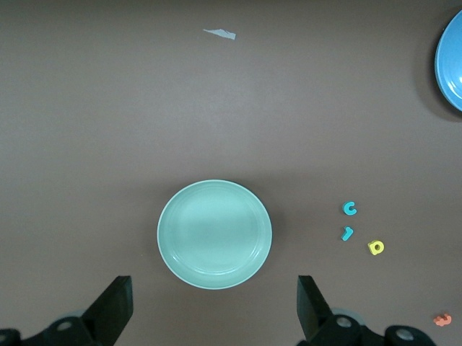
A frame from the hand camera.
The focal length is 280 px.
### the depth at the green plate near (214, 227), in centimetres?
50.2

### How far across, left or right, is the green plate from the jaws, in centimetres? Count right as positive.
-2.5

